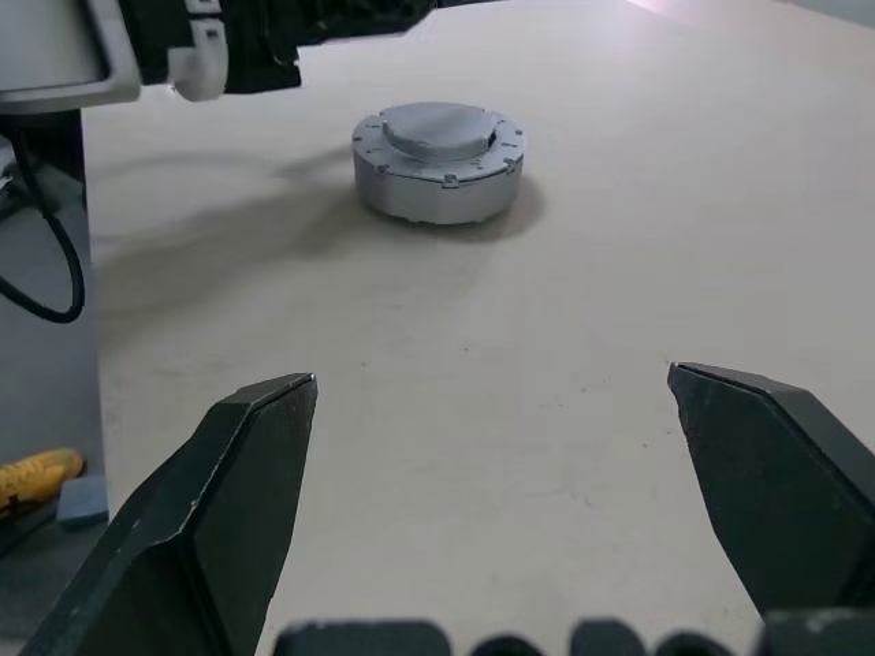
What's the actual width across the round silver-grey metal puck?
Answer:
9.3 cm
